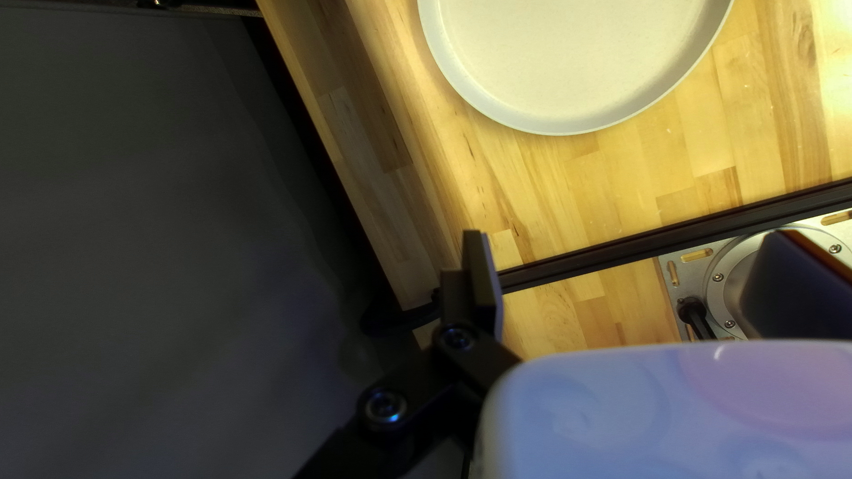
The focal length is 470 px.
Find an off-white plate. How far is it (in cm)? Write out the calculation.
Pixel: (560, 65)
Opposite edges: (439, 67), (692, 67)
Apparent span = 692 - 439 = 253 px
Physical span ≈ 21.3 cm
Depth = focal length * physical span / apparent span = 470 * 21.3 / 253 = 39.6 cm
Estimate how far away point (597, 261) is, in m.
0.476
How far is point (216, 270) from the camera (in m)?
0.454
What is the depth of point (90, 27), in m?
0.404
